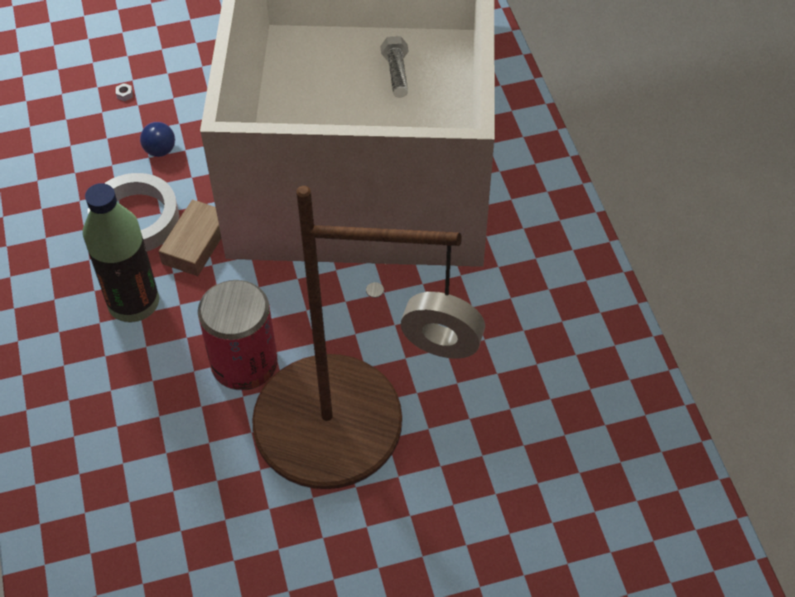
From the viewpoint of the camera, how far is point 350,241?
1.424 meters

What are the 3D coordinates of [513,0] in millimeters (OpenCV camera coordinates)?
(257, -663, 2795)

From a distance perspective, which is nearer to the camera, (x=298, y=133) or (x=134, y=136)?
(x=298, y=133)

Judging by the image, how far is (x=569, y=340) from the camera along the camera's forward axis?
4.579 ft

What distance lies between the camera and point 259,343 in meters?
1.300

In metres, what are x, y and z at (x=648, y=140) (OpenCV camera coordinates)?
(0.513, -0.322, 2.558)

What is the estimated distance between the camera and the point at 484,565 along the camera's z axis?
4.089 ft

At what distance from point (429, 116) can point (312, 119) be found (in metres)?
0.147

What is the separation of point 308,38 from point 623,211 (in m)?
0.986

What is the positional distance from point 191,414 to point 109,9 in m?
0.649

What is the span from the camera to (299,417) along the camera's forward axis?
132.6 cm

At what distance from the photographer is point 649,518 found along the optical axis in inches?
50.14

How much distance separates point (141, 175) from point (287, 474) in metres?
0.437

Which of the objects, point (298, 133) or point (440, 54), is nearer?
point (298, 133)

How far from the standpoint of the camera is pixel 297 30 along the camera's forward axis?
1.672 meters

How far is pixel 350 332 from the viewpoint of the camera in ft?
4.604

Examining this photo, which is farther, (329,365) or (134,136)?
(134,136)
